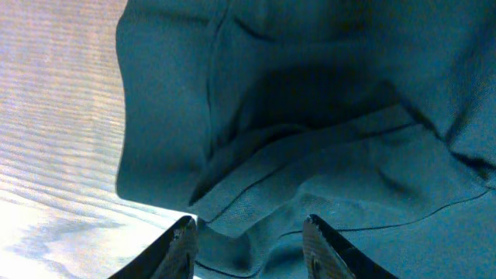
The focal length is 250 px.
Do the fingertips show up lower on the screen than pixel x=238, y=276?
no
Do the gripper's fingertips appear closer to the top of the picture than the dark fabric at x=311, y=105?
no
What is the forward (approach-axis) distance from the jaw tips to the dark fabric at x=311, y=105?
8.5 centimeters
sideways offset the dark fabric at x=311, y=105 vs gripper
4.0 centimeters to the right
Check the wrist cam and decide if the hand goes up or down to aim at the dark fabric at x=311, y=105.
up
